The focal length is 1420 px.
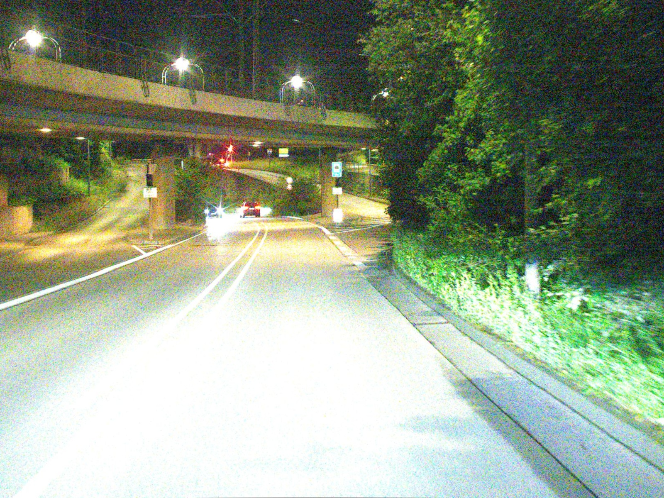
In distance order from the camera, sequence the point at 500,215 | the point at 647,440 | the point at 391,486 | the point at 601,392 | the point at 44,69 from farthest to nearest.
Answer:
the point at 44,69 → the point at 500,215 → the point at 601,392 → the point at 647,440 → the point at 391,486

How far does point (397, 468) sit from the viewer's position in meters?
8.83

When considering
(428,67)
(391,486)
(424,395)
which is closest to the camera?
(391,486)

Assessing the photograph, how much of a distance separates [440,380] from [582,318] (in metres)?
2.69

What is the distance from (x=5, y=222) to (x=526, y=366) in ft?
184

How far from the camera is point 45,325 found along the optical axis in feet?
64.6

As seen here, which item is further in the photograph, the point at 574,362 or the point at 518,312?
the point at 518,312

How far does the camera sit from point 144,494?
7.95 m

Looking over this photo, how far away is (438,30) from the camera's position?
2835 centimetres

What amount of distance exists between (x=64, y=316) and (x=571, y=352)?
34.6ft

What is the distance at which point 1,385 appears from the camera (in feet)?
42.6

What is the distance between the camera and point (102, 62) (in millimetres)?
54884

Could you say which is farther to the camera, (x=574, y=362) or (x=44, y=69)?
(x=44, y=69)

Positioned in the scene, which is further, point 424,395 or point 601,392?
point 424,395

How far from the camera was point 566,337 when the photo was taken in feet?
46.5

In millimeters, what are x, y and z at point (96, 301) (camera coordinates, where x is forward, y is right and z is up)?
(24854, -4131, -915)

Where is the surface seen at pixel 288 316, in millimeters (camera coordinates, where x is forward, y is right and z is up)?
(21805, -668, -1028)

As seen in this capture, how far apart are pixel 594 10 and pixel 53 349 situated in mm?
7875

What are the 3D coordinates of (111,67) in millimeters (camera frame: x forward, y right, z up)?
(55898, -8669, 7119)

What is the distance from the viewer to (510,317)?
16620 mm

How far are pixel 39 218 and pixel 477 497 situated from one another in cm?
7165

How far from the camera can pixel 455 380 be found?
1366 centimetres

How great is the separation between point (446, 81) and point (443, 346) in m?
11.7
